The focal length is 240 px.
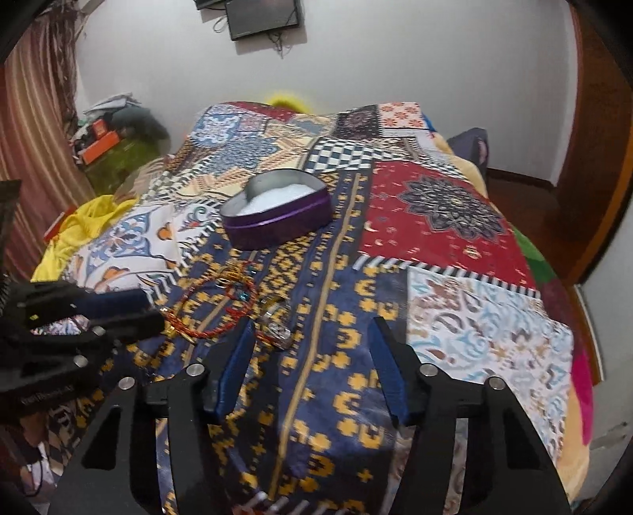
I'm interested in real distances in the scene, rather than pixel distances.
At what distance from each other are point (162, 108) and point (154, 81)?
0.744 feet

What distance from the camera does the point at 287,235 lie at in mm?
203

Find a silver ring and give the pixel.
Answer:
(276, 329)

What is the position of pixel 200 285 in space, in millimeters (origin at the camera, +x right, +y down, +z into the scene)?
(-85, 18, 180)

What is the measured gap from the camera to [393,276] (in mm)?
147

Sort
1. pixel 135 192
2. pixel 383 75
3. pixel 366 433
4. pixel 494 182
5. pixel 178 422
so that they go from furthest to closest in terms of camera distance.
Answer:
pixel 494 182 → pixel 383 75 → pixel 135 192 → pixel 366 433 → pixel 178 422

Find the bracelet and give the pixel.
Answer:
(215, 312)

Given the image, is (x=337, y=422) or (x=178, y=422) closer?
(x=178, y=422)

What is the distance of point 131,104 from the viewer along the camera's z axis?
3.612ft

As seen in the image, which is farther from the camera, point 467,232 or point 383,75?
point 383,75

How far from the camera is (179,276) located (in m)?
0.193

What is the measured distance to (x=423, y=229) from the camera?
0.613 ft

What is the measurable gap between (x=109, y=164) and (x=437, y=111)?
205.5cm

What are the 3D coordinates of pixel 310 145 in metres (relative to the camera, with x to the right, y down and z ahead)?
(0.003, -0.176, 0.340)

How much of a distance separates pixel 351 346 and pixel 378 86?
1432 millimetres

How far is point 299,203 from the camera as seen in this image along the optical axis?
0.633 ft

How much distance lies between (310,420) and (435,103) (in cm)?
156.0

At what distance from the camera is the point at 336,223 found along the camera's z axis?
0.705 ft

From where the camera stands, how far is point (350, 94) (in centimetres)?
113.4

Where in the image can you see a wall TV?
(265, 15)
